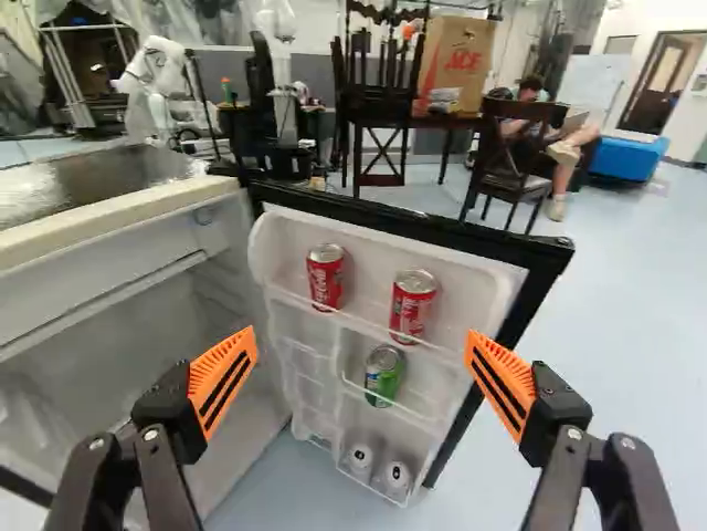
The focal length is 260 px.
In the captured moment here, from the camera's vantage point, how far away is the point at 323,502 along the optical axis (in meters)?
0.728

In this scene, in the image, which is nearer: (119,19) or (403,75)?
(403,75)

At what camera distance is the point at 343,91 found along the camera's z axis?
1983 mm

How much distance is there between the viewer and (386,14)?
5.429ft

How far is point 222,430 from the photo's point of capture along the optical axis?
0.797 metres

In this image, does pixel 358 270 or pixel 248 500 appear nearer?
pixel 358 270

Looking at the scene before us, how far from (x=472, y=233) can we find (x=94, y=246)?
0.511 metres

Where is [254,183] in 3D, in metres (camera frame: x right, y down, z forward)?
(-0.180, -0.153, 0.427)

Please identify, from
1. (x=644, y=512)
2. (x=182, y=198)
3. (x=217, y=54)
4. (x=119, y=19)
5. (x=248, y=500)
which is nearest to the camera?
(x=644, y=512)

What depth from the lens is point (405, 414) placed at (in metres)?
0.505

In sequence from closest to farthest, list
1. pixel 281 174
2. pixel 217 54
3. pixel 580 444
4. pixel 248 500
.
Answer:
pixel 580 444, pixel 248 500, pixel 281 174, pixel 217 54

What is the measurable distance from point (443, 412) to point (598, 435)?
0.870 meters

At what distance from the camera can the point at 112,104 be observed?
164.83 inches

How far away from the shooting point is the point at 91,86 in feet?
12.812

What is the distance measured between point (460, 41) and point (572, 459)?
276.4cm

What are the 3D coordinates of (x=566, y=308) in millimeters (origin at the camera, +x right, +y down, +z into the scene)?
(1093, 168, 1427)

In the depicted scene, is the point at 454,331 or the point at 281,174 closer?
the point at 454,331

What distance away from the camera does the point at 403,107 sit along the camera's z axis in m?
1.820

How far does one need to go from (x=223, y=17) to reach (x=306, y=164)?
295.9 cm

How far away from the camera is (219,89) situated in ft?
9.340

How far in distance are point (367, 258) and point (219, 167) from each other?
0.291m

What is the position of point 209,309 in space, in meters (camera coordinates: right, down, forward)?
(-0.476, 0.098, 0.800)

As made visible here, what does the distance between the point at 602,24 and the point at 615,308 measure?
7.573m
